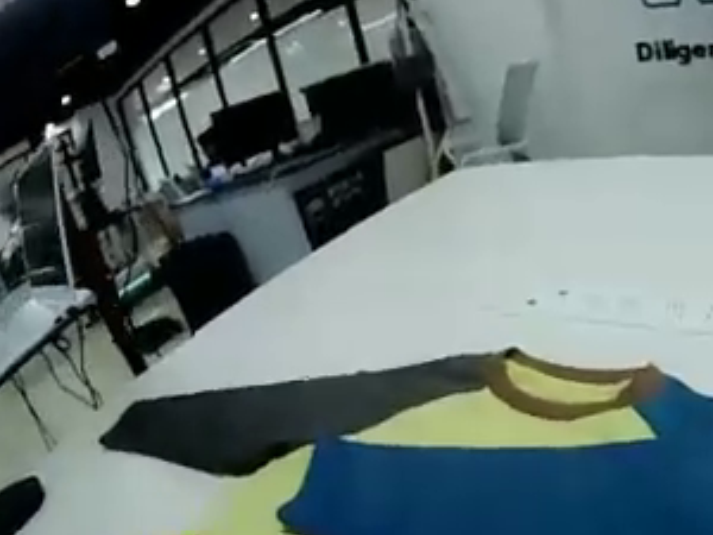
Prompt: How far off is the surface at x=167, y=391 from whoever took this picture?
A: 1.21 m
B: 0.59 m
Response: B

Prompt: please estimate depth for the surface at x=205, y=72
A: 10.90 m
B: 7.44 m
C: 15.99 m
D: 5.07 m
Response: D

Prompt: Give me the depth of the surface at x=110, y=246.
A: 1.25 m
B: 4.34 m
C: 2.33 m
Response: B

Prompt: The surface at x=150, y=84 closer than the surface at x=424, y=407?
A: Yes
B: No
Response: B

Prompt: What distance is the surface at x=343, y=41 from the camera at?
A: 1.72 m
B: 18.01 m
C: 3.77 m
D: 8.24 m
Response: C

